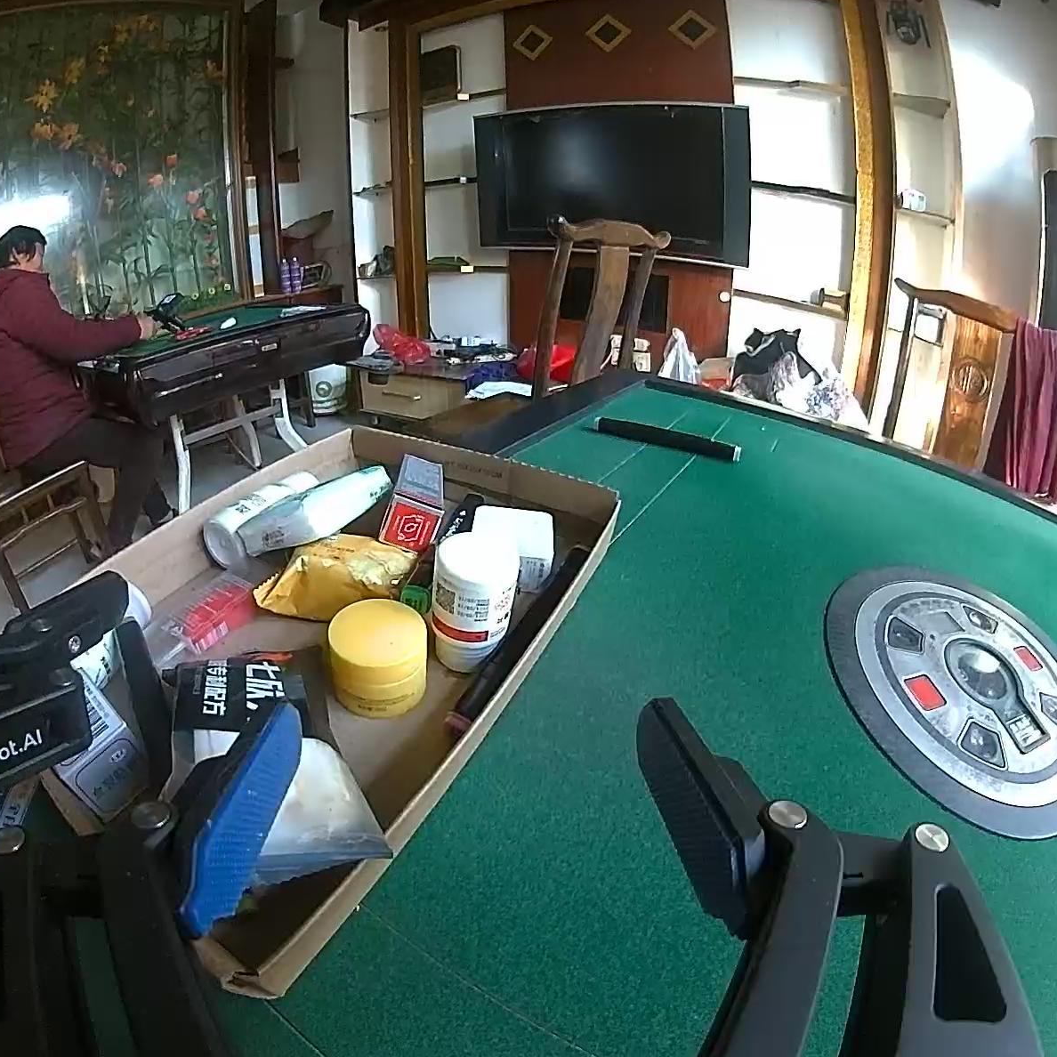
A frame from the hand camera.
After rotating this photo by 180 degrees, is the yellow jar at (377,643) to the right or left of the black bar?
Right
If this image were displayed mirrored, would the black packet at (243,687) show up on the left or right half?
Right
If a robot misplaced the black packet at (243,687) onto the black bar's location, which direction in the image fixes it, right or left?
Left
If this photo were flipped upside down, would the yellow jar at (377,643) appear above the black bar?
Yes
Which of the yellow jar at (377,643) or the black bar sits with a smaller gap to the image's upper border?
The black bar
Comparing closeness to the camera, which of these claims is accurate: the white jar at (474,598) is nearer or the black bar is nearer?
The white jar is nearer
